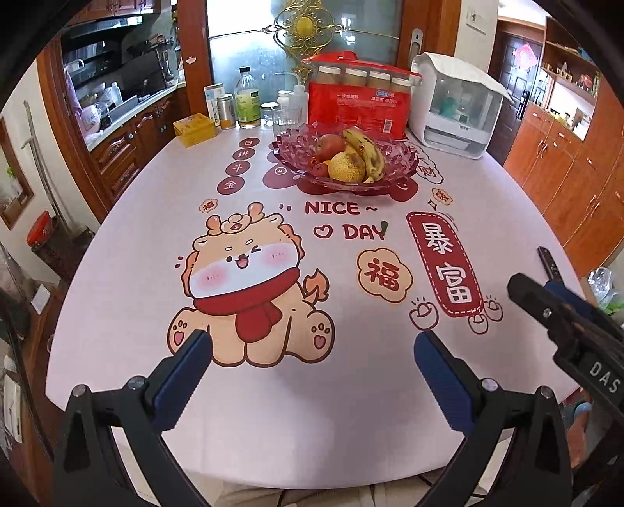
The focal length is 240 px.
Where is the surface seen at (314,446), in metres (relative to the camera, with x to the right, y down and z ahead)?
(0.004, 0.185, 0.193)

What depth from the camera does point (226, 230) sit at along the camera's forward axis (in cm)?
36.4

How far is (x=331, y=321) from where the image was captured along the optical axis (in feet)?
0.912

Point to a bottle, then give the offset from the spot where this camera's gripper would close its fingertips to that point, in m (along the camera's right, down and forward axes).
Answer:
(248, 99), offset (-0.175, -0.502, 0.417)

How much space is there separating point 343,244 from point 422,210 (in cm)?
18.8

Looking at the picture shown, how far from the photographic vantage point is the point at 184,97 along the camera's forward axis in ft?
5.023

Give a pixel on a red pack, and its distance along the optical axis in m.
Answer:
(359, 107), 0.511 m

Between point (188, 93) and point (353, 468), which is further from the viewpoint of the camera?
point (188, 93)

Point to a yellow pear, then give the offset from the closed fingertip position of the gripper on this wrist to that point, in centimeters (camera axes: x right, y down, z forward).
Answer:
(345,166), offset (5.9, -19.8, 24.4)

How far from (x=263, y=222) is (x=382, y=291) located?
0.694 feet

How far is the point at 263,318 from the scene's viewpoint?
10.98 inches

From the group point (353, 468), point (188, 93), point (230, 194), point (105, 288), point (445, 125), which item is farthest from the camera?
point (188, 93)

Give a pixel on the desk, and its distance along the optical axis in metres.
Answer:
(129,312), 0.269 metres

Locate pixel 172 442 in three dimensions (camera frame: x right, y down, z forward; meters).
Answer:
(-0.154, 0.199, 0.178)

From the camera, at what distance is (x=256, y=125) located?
0.629 metres

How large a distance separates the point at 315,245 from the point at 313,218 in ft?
0.188

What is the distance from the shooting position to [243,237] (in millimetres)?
355

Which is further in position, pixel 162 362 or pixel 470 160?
pixel 470 160

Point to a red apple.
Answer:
(330, 146)

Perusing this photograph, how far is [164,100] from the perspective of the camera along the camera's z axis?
134.4 cm

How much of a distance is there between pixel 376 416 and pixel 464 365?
18.4 centimetres

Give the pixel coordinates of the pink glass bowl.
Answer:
(296, 155)

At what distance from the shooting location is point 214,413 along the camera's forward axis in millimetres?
207
